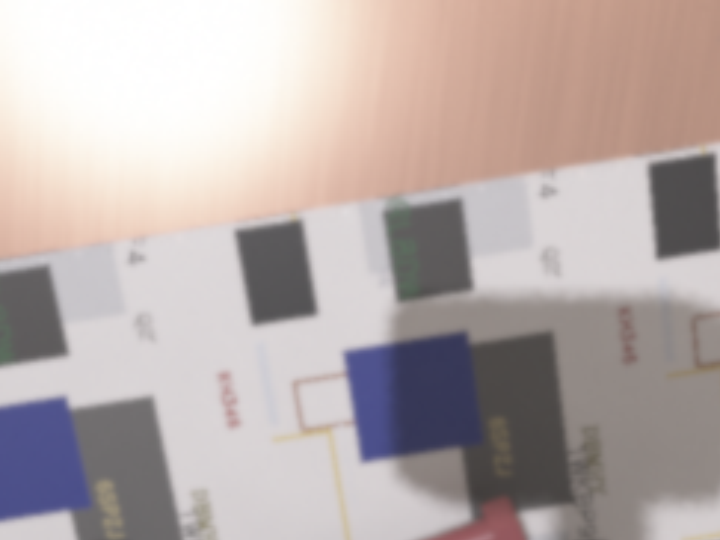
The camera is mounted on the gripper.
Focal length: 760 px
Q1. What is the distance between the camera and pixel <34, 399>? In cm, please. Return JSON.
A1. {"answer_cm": 12.1}

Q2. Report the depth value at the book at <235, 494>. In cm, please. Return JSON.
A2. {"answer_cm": 12.4}

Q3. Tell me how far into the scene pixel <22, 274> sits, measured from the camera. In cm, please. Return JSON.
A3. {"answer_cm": 11.9}

